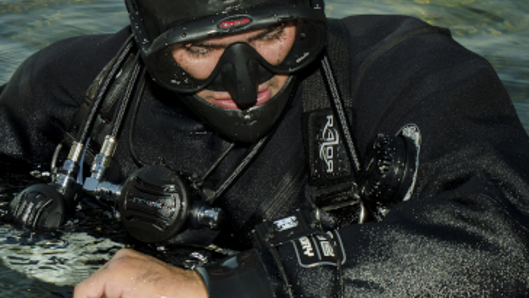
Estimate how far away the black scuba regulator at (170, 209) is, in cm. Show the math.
Edge pixels: (118, 211), (222, 211)
Actual size: about 31.8 cm
Size in pixels = 222 - 118 = 104 px
Focal length: about 1000 px
Distance from the camera = focal length * actual size / size in pixels = 1000 * 31.8 / 104 = 305.8 cm
